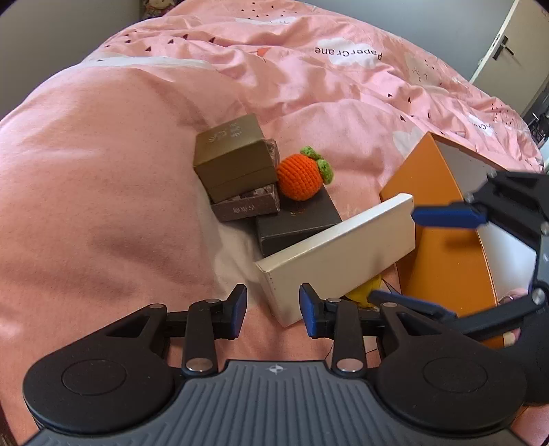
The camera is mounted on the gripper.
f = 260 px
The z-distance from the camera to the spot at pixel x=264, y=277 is 7.2 inches.
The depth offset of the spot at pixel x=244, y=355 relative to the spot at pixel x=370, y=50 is -12.7 inches.
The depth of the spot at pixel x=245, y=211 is 8.9 inches.
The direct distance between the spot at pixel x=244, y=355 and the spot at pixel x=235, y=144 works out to 6.3 inches.
